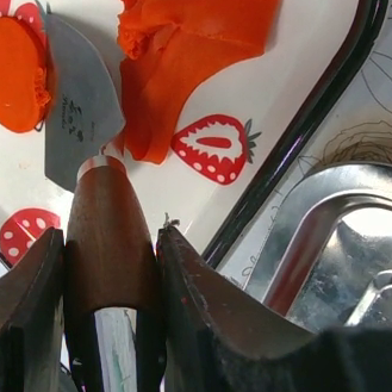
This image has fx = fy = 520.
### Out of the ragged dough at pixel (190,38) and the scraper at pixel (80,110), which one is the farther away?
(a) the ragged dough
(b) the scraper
b

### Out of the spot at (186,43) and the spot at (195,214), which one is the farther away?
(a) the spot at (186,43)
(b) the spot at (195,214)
b

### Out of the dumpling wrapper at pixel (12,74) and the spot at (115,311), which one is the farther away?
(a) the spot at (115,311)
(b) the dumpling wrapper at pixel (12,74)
b

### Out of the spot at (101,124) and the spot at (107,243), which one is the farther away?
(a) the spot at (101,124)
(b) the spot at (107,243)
a

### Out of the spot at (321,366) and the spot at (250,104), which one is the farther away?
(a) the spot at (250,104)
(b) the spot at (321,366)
a

